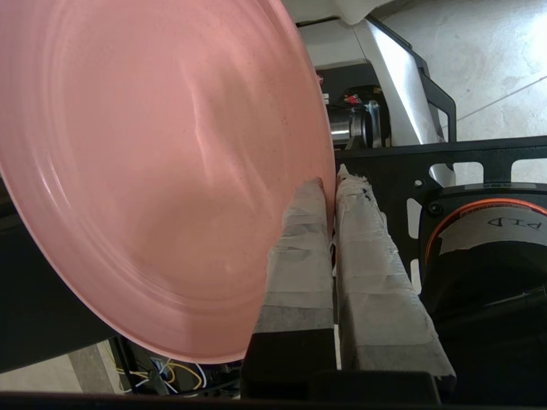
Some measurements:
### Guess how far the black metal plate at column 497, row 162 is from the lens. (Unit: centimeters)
24.4 centimeters

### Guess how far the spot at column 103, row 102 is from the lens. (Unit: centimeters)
19.6 centimeters

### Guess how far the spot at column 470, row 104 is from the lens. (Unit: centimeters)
88.4 centimeters

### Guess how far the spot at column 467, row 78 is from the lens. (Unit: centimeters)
86.6 centimeters

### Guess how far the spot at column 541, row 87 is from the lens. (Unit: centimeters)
80.0 centimeters

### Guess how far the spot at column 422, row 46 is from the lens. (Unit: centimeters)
88.6 centimeters

